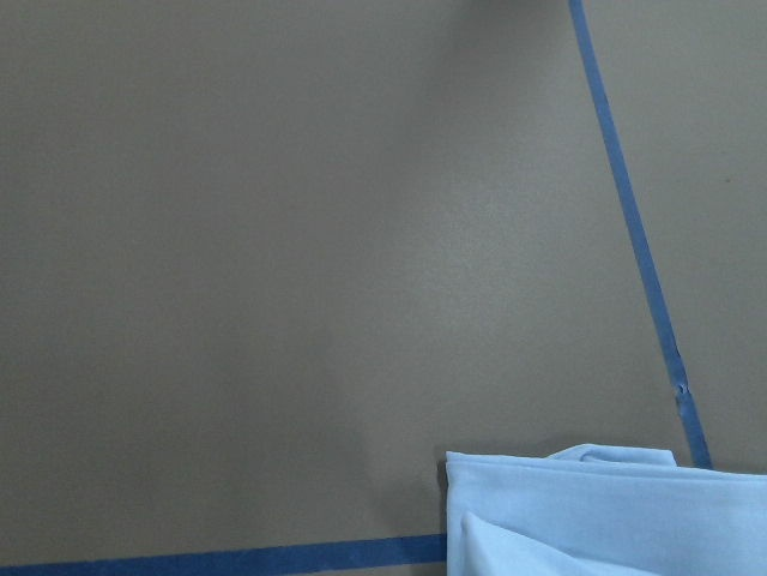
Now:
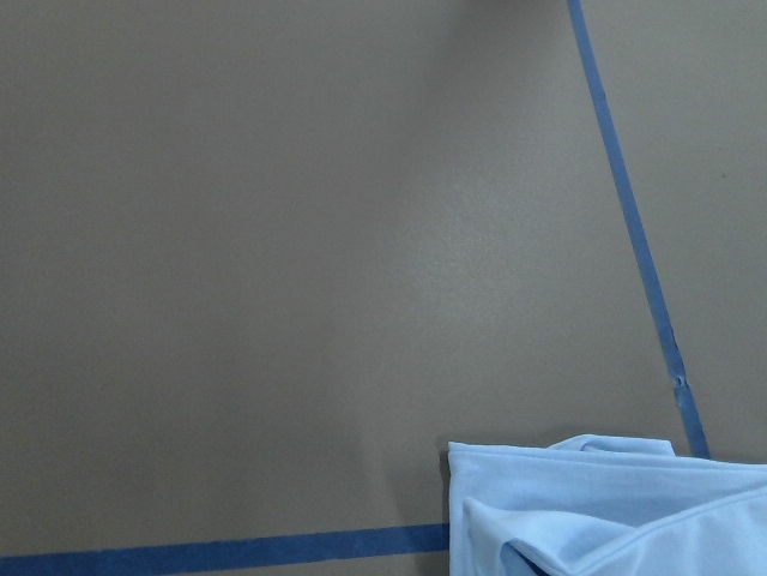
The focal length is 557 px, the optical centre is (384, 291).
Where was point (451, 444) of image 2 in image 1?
[449, 454]
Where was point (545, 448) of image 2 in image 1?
[544, 458]
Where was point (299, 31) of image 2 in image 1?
[298, 35]
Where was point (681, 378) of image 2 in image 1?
[683, 386]
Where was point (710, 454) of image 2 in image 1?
[711, 463]
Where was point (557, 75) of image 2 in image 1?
[559, 78]
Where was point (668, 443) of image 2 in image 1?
[668, 452]
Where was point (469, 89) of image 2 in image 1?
[469, 93]
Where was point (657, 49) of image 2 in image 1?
[660, 52]
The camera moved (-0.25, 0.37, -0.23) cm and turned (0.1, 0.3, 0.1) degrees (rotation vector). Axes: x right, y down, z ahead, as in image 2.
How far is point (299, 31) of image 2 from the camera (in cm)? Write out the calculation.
Match in image 1: (298, 35)
Lens distortion: small
With the camera's turn undone = (298, 35) rotated by (-0.1, -0.3, -0.1) degrees = (295, 36)
Disparity in y = 36 − 31 = 5 px, too small to triangulate
Depth ≈ 31.6 cm
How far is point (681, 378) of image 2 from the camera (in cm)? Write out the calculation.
Match in image 1: (683, 386)
Lens distortion: small
With the camera's turn undone = (683, 386) rotated by (-0.1, -0.3, -0.1) degrees = (680, 386)
Disparity in y = 386 − 378 = 8 px, too small to triangulate
Depth ≈ 28.0 cm
